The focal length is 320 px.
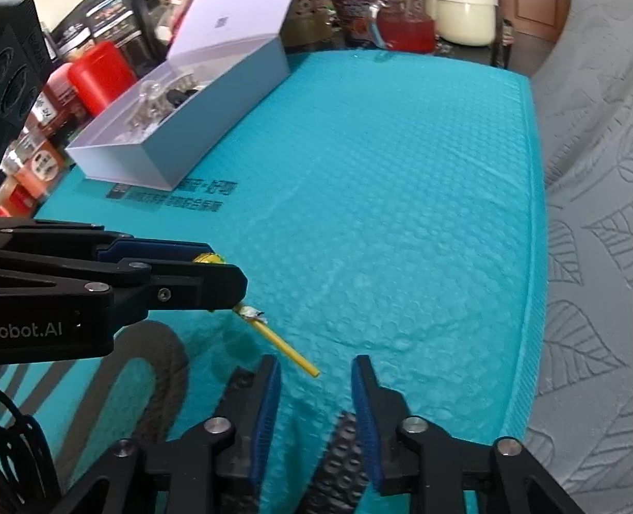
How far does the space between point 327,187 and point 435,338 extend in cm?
12.6

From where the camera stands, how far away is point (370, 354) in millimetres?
146

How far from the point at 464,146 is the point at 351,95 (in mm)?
135

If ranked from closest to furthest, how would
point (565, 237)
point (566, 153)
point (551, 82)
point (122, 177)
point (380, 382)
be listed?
point (380, 382) → point (565, 237) → point (122, 177) → point (566, 153) → point (551, 82)

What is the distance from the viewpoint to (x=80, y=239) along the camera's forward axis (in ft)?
0.387

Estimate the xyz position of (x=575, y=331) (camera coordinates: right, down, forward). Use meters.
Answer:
(0.227, 0.060, 0.204)

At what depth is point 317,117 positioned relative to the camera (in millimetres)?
278

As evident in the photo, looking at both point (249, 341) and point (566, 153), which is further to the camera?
point (566, 153)

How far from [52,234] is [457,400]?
0.198 m

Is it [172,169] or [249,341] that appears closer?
[249,341]

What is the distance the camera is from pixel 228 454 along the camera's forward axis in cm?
6.4

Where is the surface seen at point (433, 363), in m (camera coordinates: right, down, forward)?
(0.055, 0.049, 0.135)

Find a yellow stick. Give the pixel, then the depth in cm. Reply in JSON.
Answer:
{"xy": [280, 342], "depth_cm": 13.1}

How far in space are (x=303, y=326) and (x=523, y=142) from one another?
0.213 metres

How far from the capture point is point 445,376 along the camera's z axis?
0.130 m

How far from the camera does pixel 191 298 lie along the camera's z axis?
11.0 cm

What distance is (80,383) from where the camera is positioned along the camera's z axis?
171 millimetres

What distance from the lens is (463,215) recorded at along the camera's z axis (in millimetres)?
178
